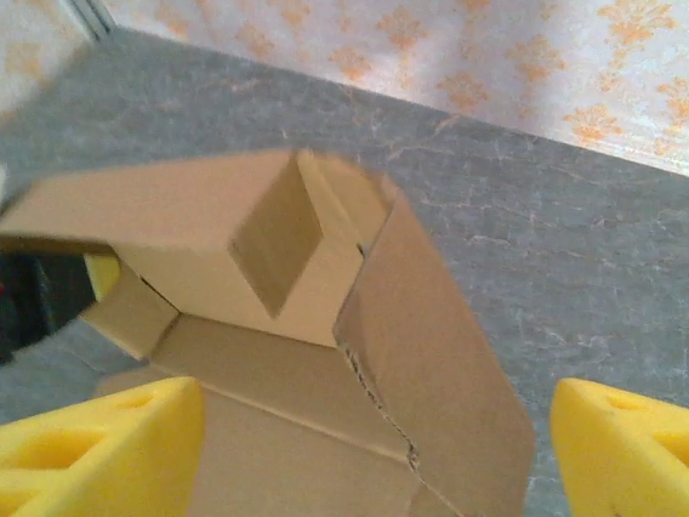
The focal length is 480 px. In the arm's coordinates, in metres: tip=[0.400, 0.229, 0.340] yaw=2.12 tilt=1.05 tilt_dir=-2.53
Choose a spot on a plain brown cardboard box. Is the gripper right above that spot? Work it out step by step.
Plain brown cardboard box: pixel (284, 280)
Spot straight below the gripper: (420, 502)
Gap right in the picture ≈ -0.040 m
Gap up in the picture ≈ 0.055 m
Picture right, in the arm's axes = (cos(yaw), sin(yaw)) = (cos(2.12), sin(2.12)) = (-0.522, 0.853)
Picture up, in the arm's axes = (-sin(yaw), cos(yaw)) = (-0.853, -0.522)
Move = gap right * picture right + gap up * picture up = -0.040 * (-0.522, 0.853) + 0.055 * (-0.853, -0.522) = (-0.026, -0.063) m
Goal = tip + move = (0.400, 0.229) + (-0.026, -0.063) = (0.374, 0.166) m
Distance to move = sqrt((-0.026)^2 + (-0.063)^2) = 0.068 m
Lined up (within 0.02 m)? 0.068 >= 0.02, so no
